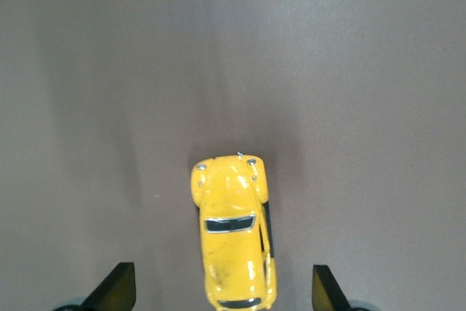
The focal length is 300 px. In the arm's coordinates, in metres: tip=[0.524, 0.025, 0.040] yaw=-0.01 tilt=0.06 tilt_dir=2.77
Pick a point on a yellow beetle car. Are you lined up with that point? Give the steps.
Yellow beetle car: pixel (233, 233)
Spot straight below the gripper: (228, 260)
Gap right in the picture ≈ 0.003 m
Gap up in the picture ≈ 0.017 m
Picture right, in the arm's axes = (cos(yaw), sin(yaw)) = (cos(-0.01), sin(-0.01)) = (1.000, -0.010)
Picture up, in the arm's axes = (-sin(yaw), cos(yaw)) = (0.010, 1.000)
Move = gap right * picture right + gap up * picture up = 0.003 * (1.000, -0.010) + 0.017 * (0.010, 1.000) = (0.003, 0.017) m
New position = tip + move = (0.524, 0.025) + (0.003, 0.017) = (0.527, 0.042) m
Distance to move = sqrt(0.003^2 + 0.017^2) = 0.017 m
Lined up (within 0.02 m)? 0.017 < 0.02, so yes
